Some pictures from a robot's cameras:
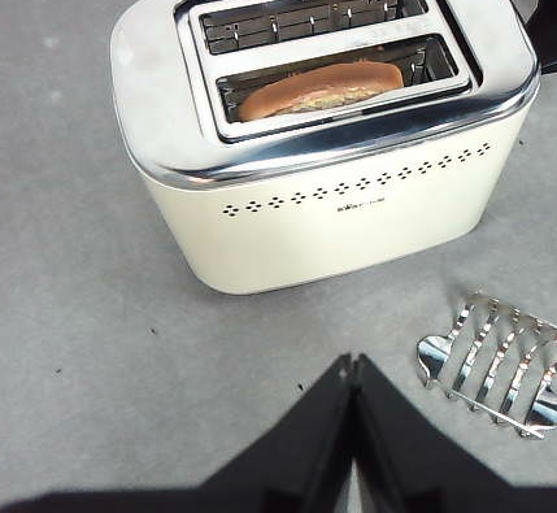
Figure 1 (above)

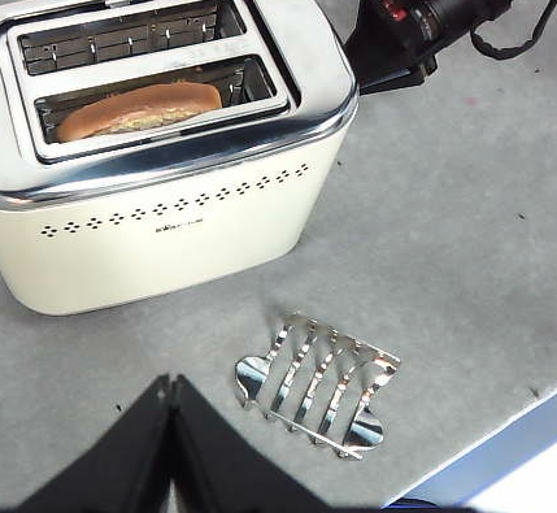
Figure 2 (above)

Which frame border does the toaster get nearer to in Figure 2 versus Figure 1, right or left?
Left

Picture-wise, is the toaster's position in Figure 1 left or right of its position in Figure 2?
Right

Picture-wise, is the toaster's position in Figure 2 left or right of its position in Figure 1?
Left

